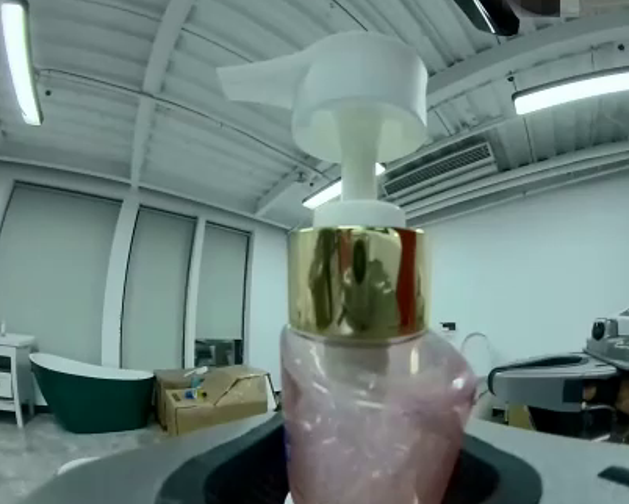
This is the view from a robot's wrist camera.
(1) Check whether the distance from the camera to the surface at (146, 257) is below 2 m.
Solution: No.
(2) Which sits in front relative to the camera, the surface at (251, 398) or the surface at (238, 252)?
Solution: The surface at (251, 398).
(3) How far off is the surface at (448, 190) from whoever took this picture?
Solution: 2.55 m.
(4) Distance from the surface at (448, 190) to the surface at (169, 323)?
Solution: 3.84 m.
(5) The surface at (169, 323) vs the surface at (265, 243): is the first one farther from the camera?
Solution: No.
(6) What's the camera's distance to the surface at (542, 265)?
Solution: 1.92 m.
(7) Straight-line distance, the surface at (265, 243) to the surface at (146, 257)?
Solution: 1.75 m.
